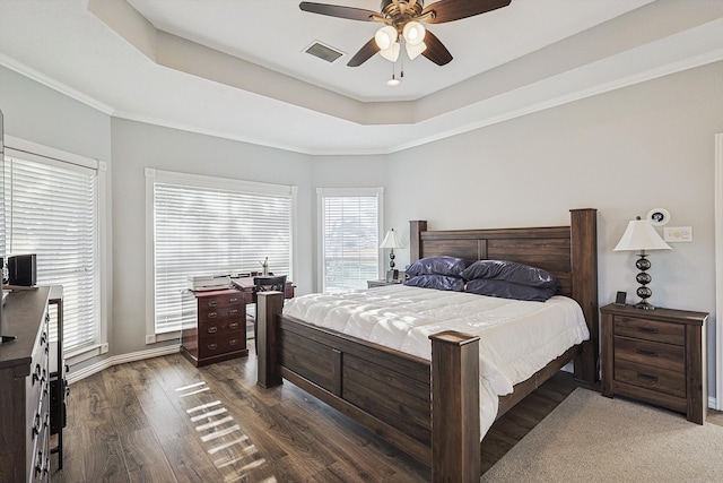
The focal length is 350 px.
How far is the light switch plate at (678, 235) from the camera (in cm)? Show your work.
Endpoints: (663, 235), (693, 234)
Physical span ~ 24.9 cm
Span in the image = sqrt((693 - 663)**2 + (235 - 234)**2) = 30 px
Depth = focal length * physical span / span in the image = 350 * 24.9 / 30 = 290.5 cm
